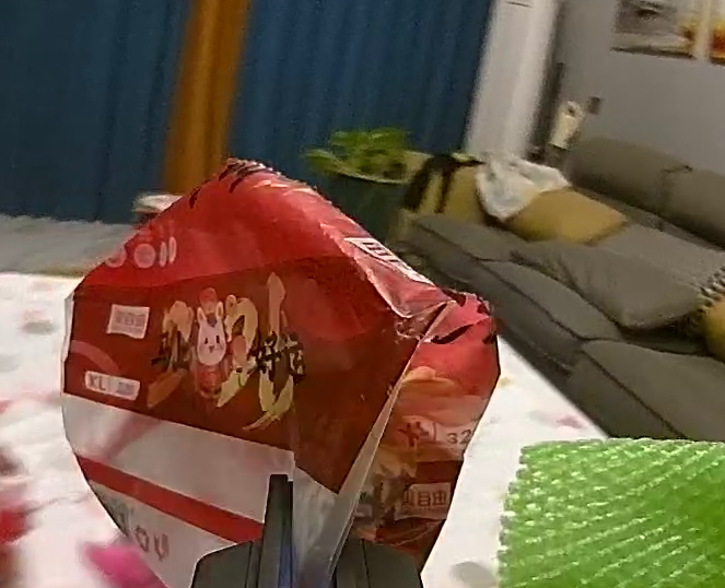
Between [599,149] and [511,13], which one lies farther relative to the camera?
[511,13]

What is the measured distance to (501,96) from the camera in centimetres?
332.1

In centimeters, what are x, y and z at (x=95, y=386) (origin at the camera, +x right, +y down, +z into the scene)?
(-6.8, 2.3, 16.0)

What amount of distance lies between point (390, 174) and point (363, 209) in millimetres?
177

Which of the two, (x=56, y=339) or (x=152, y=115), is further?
(x=152, y=115)

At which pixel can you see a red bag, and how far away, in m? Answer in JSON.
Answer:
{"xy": [270, 356], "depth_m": 0.126}

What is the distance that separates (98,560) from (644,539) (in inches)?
8.54

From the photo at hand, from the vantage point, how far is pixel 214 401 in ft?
0.437

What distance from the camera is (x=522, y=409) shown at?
57.6cm

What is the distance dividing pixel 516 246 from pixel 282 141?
1436 millimetres

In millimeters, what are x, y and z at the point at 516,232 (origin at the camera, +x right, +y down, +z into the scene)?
(637, -257, 2698)

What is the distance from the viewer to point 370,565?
0.305ft

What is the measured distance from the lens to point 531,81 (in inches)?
129.41

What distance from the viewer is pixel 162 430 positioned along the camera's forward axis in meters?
0.143

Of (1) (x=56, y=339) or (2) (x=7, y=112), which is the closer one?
(1) (x=56, y=339)

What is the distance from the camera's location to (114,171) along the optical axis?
305.8cm

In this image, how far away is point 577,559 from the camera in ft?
0.620

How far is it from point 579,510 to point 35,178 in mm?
3248
